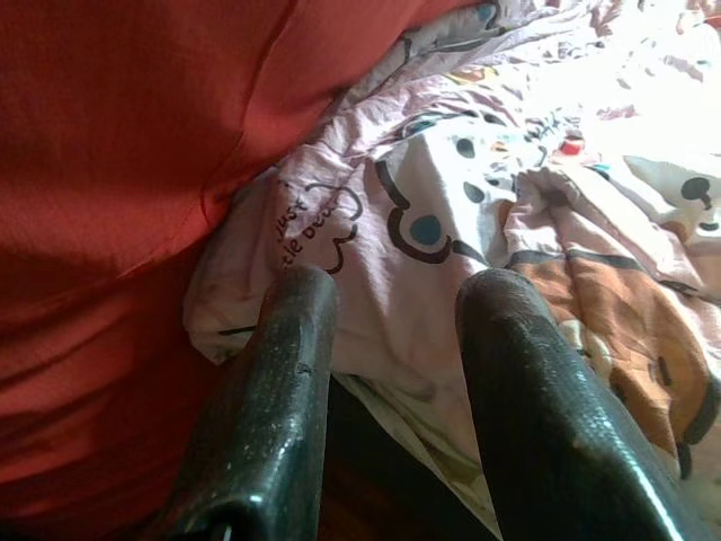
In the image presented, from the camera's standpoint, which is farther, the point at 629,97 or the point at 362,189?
the point at 629,97

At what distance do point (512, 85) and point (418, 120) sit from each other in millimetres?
128

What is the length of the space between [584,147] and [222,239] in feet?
1.261

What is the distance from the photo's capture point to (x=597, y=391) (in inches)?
2.37

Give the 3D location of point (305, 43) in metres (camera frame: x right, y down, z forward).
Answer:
(-0.035, -0.144, 0.287)

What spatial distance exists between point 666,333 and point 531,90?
31.4cm

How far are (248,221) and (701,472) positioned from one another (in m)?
0.412

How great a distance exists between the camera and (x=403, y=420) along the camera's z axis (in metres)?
0.438

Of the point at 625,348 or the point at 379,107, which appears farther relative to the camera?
the point at 379,107

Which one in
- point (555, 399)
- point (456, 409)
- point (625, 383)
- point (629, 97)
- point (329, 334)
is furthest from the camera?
point (629, 97)

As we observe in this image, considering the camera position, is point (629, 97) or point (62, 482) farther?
point (629, 97)

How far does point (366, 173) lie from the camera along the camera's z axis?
15.85 inches

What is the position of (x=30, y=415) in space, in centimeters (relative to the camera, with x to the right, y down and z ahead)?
(-26.8, 11.7, 36.9)

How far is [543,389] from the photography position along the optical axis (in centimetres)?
6.2

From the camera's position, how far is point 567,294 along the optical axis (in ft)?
1.024

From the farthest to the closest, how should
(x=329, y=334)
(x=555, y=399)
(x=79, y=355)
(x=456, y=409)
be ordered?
(x=79, y=355), (x=456, y=409), (x=329, y=334), (x=555, y=399)

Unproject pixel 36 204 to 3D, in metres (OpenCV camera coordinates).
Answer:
(-0.155, -0.032, 0.217)

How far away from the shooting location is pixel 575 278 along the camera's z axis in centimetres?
31.7

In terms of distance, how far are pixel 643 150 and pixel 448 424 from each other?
35.6 cm

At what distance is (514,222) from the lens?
356 millimetres

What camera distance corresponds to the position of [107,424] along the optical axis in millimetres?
460

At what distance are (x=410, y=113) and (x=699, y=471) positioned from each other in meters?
0.385

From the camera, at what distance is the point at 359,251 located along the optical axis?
0.368 m
